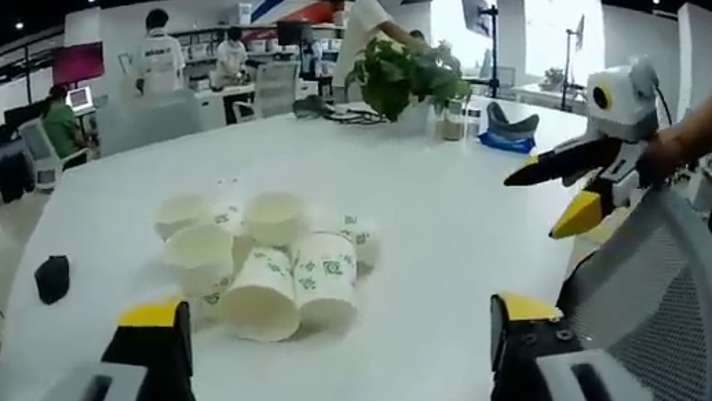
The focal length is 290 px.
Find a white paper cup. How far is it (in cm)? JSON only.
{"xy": [273, 214], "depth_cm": 31.1}
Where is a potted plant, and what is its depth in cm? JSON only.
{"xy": [398, 77], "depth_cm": 78.5}
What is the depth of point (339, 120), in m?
1.111
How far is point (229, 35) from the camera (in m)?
3.669
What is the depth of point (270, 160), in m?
0.726
